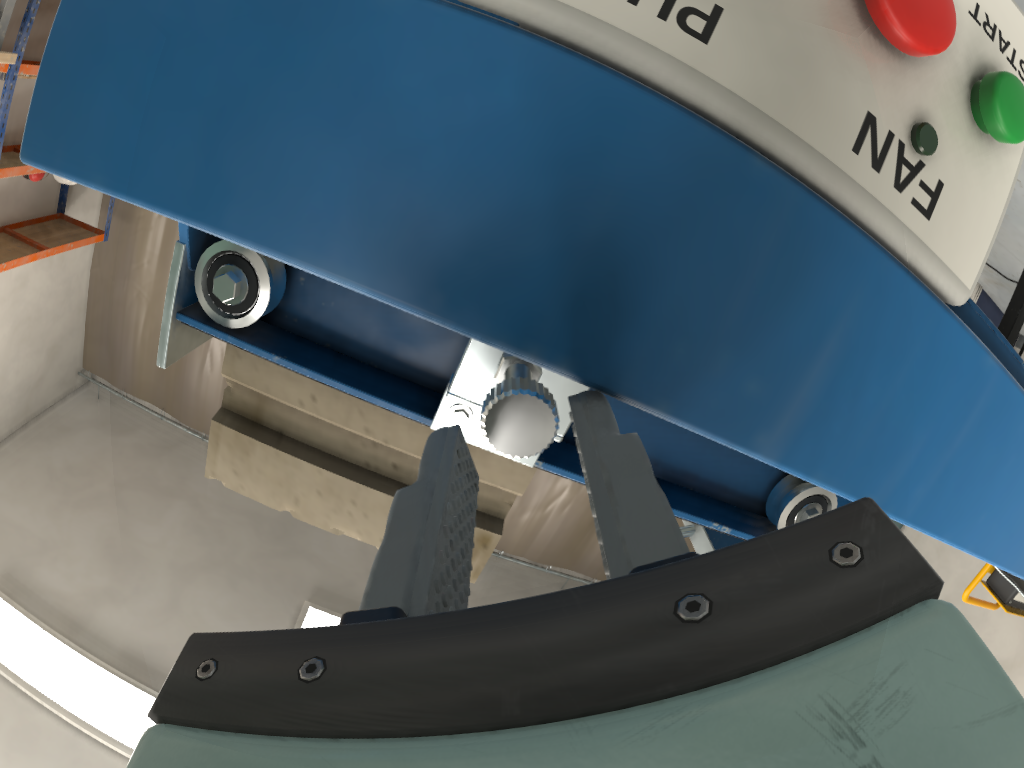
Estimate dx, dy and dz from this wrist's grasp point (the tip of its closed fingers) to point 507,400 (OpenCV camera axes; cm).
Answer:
(-0.4, -1.1, -0.5)

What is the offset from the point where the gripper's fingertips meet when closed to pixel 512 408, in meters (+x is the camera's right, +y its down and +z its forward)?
(-0.003, -0.009, -0.004)

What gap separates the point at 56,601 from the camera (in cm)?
156.9

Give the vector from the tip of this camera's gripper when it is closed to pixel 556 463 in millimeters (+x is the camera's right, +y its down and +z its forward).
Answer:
(18, 21, 85)

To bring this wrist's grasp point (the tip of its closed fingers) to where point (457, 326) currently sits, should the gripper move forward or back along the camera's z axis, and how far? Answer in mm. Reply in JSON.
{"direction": "back", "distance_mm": 21}

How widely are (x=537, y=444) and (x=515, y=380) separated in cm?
2.0

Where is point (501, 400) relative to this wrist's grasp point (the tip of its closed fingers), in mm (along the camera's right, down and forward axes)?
(-6, -11, -5)

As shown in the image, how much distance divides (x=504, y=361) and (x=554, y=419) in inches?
1.65

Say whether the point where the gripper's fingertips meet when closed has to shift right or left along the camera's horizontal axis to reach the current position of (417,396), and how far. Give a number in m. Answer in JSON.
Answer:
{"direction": "left", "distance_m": 0.047}

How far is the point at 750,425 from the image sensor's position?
142mm

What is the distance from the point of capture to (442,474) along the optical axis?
125 mm

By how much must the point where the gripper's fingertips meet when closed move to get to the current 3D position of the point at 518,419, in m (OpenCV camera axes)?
(-0.001, -0.006, -0.002)

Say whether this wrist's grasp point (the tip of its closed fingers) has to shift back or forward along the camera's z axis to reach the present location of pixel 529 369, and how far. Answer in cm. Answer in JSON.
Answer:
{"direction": "forward", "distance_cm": 3.2}

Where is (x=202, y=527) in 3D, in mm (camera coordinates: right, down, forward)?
(-1764, 818, 2475)

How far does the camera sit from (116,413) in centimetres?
281.3

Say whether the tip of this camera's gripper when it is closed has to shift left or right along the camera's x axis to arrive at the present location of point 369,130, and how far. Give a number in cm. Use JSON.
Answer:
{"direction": "left", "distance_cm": 3.7}

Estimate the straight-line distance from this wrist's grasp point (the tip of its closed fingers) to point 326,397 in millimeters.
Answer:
168

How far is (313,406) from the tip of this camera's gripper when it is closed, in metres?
0.175

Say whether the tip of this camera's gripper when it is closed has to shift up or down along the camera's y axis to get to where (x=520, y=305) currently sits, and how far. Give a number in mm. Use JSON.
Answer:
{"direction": "up", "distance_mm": 36}

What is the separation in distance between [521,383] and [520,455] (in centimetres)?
2.2
